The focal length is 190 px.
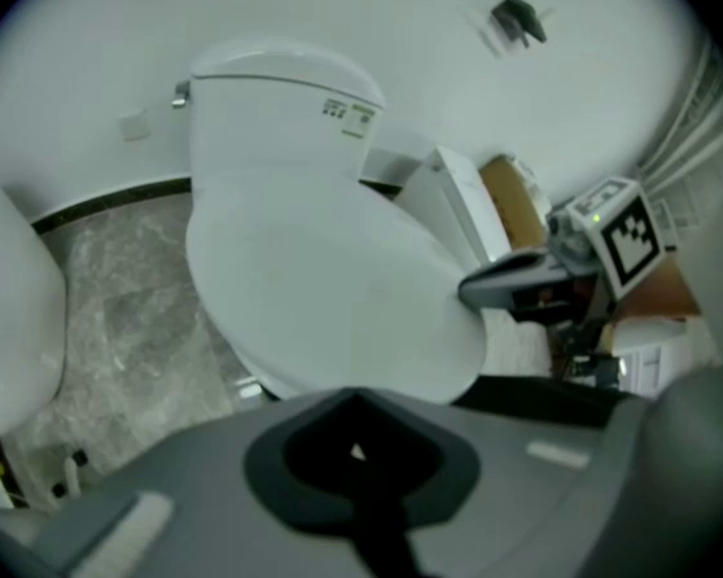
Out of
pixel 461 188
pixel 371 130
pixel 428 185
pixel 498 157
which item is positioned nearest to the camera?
pixel 371 130

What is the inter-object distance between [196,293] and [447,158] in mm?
1096

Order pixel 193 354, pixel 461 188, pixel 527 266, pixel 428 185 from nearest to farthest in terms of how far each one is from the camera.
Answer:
pixel 527 266 → pixel 193 354 → pixel 461 188 → pixel 428 185

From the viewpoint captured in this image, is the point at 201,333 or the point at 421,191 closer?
the point at 201,333

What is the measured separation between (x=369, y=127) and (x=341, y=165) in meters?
0.111

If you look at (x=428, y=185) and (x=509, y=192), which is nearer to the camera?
(x=428, y=185)

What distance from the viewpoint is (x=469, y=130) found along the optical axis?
2.501ft

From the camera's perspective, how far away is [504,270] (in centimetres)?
18.8

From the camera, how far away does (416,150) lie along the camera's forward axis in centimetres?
86.6

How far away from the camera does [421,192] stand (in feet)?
2.642

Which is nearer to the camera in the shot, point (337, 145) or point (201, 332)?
point (337, 145)

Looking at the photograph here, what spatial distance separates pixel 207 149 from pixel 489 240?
0.904 metres

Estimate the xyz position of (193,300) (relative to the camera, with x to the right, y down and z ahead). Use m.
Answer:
(-0.584, 0.036, 0.549)

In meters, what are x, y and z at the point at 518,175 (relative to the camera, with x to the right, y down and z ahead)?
(0.991, -0.712, 0.944)

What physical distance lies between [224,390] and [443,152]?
4.009ft

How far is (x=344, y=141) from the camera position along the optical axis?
375mm

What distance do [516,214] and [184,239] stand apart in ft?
5.687

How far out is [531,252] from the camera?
16.5 centimetres

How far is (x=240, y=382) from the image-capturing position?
0.560m

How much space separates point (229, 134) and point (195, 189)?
131 mm

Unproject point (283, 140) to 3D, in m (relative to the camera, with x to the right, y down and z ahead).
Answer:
(-0.153, -0.298, 0.319)

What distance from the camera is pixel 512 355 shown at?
159.7 centimetres

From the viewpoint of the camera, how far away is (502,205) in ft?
3.524
